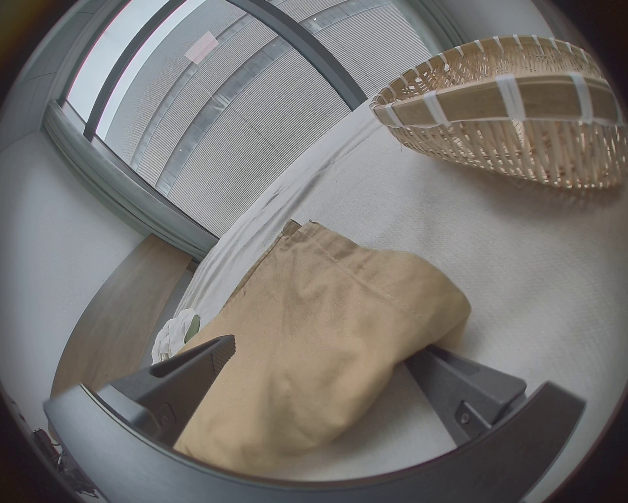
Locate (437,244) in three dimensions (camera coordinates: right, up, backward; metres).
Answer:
(0.077, 0.005, -0.092)

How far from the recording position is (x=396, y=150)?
0.621 ft

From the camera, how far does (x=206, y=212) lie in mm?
1077

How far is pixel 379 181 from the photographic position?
0.175 metres

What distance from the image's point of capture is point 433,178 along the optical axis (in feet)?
0.392

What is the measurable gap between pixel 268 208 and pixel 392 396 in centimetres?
50.1

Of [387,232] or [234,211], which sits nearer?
[387,232]

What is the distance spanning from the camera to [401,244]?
11.3cm

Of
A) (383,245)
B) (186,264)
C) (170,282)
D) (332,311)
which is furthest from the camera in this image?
(186,264)

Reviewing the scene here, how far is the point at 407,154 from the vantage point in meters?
0.168

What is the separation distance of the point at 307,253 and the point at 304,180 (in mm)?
292

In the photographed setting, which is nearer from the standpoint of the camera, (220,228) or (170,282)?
(170,282)

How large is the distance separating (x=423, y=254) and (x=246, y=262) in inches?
12.36

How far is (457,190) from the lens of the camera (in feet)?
0.317

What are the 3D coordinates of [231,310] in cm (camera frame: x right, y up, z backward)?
(-10.9, -7.7, -20.5)

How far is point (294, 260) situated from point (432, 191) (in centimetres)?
14.0

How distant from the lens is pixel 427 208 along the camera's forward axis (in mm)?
111

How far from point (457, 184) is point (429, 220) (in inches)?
1.55

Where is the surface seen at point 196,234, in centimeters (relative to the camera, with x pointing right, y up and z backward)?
(-84.7, 12.7, -106.7)

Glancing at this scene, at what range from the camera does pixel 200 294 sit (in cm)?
50.7

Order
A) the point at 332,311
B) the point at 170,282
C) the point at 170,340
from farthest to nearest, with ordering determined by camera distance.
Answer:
the point at 170,282 > the point at 170,340 > the point at 332,311

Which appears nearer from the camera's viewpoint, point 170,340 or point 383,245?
point 383,245

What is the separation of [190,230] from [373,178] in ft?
4.174
